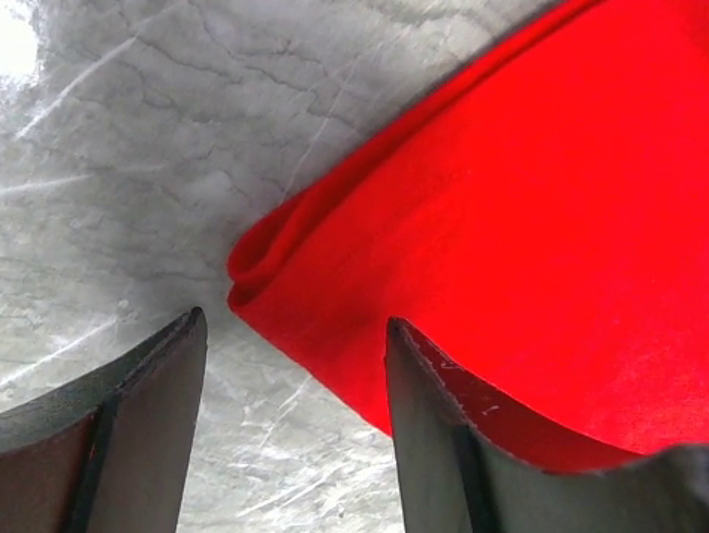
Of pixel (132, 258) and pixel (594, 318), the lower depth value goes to pixel (132, 258).
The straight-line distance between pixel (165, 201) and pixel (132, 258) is 1.7 centimeters.
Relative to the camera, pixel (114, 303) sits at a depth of 14.1 centimeters.
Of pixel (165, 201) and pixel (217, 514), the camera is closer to pixel (165, 201).
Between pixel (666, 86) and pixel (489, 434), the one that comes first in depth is pixel (489, 434).
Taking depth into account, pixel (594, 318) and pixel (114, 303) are 14.1 centimeters apart.
